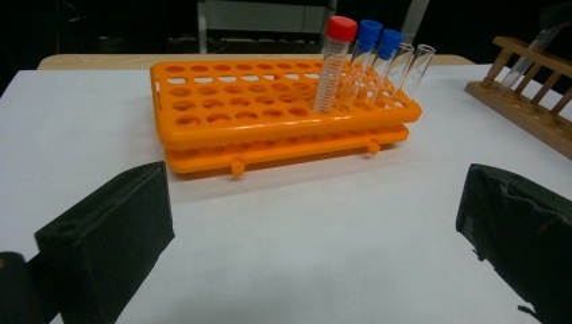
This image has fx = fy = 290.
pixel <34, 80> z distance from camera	31.5 cm.
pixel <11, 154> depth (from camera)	23.3 cm.
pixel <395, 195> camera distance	26.1 cm.
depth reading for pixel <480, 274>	21.0 cm.
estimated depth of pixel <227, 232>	20.7 cm.
